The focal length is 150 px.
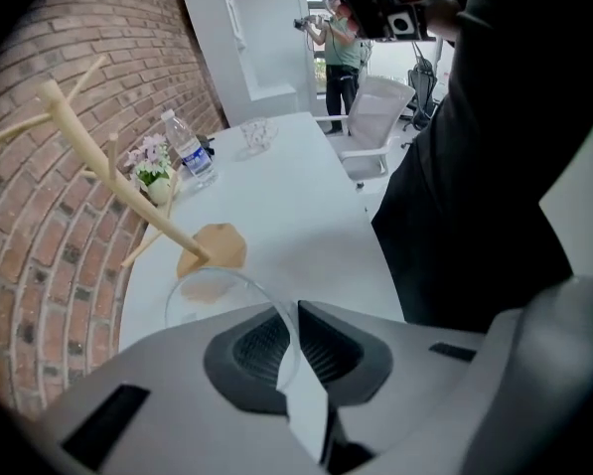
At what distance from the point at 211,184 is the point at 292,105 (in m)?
1.170

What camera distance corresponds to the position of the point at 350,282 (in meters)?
0.223

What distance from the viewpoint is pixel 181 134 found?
259 mm

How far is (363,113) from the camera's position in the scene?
0.753m

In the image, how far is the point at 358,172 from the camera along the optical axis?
84.3 cm

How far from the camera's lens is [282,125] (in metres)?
0.542

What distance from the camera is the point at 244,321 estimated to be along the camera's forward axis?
74mm

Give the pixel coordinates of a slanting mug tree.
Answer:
(115, 179)

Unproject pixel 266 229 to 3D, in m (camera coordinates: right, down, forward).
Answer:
(-0.058, -0.016, 0.290)

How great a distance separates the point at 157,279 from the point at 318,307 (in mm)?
371

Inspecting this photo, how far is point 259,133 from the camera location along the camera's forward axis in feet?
1.341

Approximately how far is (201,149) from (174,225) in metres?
0.264

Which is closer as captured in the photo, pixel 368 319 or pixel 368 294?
pixel 368 319

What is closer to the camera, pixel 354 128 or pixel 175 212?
pixel 175 212

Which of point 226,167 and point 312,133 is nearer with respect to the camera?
point 226,167

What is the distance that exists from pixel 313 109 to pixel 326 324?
2.984 metres

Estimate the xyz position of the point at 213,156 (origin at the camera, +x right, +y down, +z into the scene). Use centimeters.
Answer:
(-32.3, -31.2, 49.1)

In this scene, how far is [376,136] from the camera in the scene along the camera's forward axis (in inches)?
27.76

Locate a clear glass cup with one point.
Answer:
(215,292)
